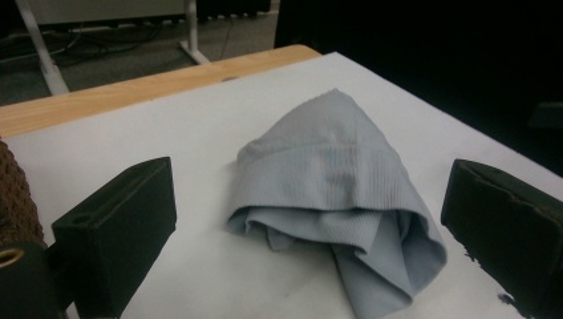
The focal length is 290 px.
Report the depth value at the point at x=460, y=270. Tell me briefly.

28.0 centimeters or so.

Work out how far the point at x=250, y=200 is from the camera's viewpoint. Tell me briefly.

The point at x=250, y=200 sits about 23.8 centimeters away.

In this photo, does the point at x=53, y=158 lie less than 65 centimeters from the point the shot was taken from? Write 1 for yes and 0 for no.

1

